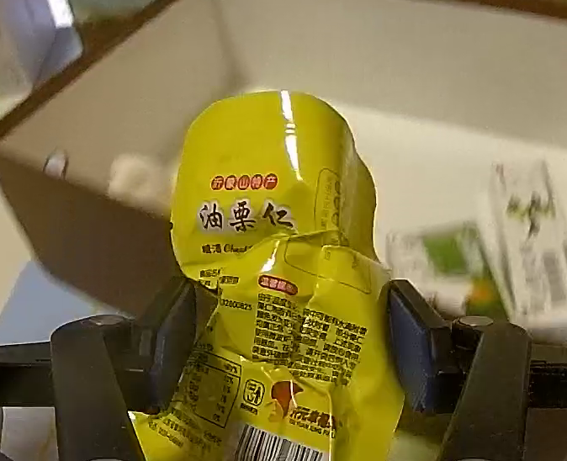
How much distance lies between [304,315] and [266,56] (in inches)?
16.18

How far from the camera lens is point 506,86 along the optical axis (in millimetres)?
405

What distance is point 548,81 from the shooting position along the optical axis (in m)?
0.385

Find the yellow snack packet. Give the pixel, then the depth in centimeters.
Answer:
(275, 235), 12.8 centimeters

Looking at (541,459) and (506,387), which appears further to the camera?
(541,459)

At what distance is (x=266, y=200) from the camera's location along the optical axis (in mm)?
131

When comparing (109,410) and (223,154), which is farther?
(223,154)

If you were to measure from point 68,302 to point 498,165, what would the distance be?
28.9cm

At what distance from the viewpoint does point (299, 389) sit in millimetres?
116

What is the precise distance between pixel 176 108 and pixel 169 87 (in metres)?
0.018

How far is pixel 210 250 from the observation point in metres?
0.131

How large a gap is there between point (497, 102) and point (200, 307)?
0.353 meters

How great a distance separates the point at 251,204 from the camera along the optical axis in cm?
13.1

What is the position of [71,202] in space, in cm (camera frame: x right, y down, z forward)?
(-10.6, -1.2, 30.4)

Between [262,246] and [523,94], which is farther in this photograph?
[523,94]

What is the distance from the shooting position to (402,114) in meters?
0.468

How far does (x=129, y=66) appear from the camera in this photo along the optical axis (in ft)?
1.375

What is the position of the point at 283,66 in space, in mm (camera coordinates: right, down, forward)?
(0, -132, 495)
